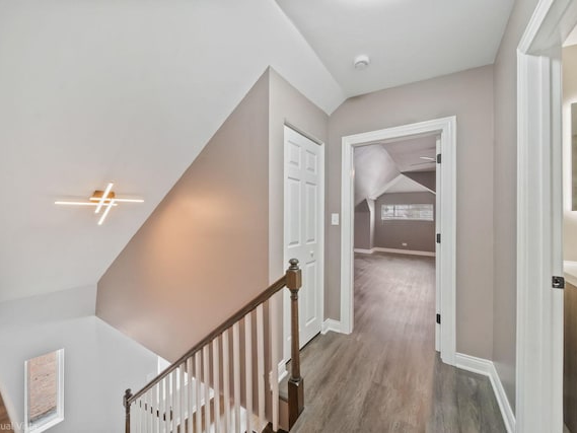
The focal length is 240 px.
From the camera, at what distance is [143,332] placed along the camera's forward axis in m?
3.09

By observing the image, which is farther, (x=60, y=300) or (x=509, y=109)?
(x=60, y=300)

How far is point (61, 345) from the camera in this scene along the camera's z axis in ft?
11.7

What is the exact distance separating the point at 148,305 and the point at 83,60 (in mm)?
2651

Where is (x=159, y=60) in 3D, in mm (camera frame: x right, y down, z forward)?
(-839, -1016, 1549)

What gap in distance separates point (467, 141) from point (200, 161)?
2400 millimetres

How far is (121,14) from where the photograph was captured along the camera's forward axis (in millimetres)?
1298

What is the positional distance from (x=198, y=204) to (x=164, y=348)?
1853mm

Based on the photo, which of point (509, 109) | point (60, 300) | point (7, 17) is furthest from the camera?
point (60, 300)

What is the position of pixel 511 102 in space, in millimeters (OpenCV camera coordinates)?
(1353, -689, 1431)

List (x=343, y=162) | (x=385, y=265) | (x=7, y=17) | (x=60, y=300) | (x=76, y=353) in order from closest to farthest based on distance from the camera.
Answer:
1. (x=7, y=17)
2. (x=343, y=162)
3. (x=60, y=300)
4. (x=76, y=353)
5. (x=385, y=265)

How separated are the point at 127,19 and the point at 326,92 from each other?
5.36ft

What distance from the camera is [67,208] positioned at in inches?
85.2

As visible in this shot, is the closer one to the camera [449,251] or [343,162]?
[449,251]

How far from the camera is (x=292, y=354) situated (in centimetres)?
151

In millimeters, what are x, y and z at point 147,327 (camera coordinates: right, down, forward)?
(-1792, 1404, 3025)

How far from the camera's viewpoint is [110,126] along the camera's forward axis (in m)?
1.75

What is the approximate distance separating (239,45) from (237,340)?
1968mm

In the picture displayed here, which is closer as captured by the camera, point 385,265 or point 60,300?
point 60,300

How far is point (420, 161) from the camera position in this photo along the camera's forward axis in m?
5.32

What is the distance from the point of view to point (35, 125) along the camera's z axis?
1.53 meters

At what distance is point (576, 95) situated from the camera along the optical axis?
1.59 meters

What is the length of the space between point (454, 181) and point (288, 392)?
2067mm
